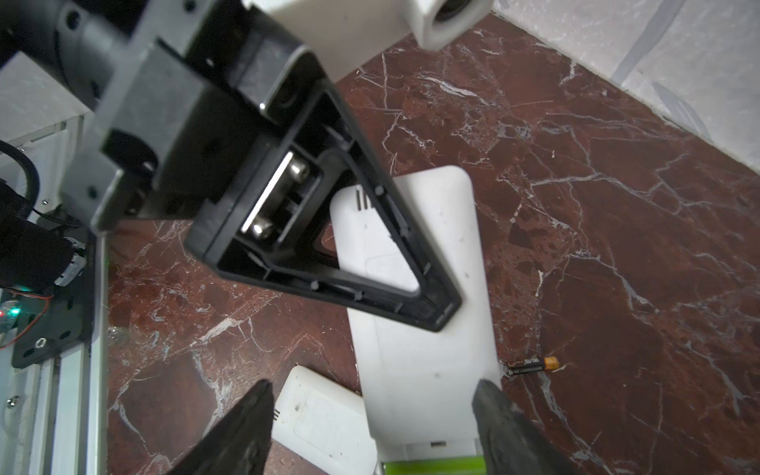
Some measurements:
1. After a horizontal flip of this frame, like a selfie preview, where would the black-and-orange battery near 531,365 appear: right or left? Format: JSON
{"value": "left"}
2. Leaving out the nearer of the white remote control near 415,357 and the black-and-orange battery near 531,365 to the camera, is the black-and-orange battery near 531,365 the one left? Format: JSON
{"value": "yes"}
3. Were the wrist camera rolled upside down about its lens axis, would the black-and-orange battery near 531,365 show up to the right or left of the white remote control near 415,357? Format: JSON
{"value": "left"}
